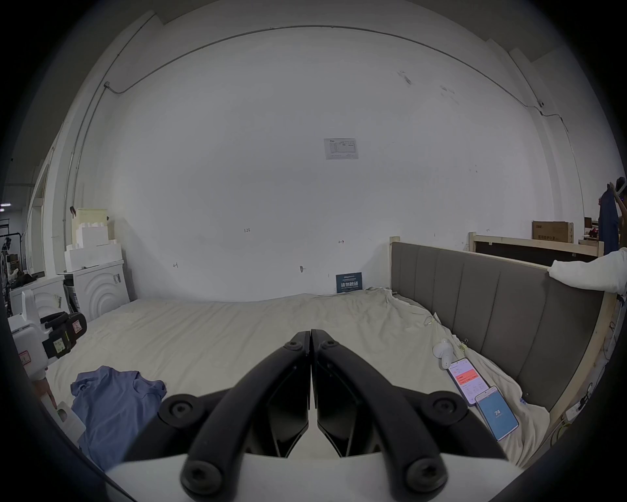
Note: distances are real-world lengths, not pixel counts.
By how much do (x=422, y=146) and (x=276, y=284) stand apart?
1.496m

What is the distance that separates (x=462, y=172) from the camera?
1.151 metres

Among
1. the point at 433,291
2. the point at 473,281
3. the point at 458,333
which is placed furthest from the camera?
the point at 433,291

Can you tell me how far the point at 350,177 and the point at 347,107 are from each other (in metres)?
0.575

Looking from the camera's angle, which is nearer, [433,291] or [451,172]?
[433,291]

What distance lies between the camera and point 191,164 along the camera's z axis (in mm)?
1081

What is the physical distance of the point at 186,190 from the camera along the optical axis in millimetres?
1102

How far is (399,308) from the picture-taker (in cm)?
77.7

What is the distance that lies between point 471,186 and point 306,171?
55.79 inches

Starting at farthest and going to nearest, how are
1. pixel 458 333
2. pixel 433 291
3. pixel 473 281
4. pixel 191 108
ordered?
pixel 191 108 → pixel 433 291 → pixel 458 333 → pixel 473 281

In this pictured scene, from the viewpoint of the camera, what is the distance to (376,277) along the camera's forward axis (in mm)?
1219

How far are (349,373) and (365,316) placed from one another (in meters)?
0.789

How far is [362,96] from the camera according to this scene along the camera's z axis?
107.0 centimetres

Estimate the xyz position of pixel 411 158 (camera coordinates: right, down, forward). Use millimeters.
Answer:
(717, -684, 1137)

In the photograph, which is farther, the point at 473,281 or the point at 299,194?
the point at 299,194

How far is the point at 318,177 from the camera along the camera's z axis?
44.78 inches

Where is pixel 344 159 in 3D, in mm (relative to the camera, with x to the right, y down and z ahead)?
(203, -615, 1130)

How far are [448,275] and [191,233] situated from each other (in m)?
1.494

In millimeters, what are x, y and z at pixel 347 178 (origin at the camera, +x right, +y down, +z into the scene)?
(223, -476, 1145)

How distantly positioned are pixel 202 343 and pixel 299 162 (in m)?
1.145

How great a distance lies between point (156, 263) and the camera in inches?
45.21

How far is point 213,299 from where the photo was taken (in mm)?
1190

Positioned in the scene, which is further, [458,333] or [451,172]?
[451,172]
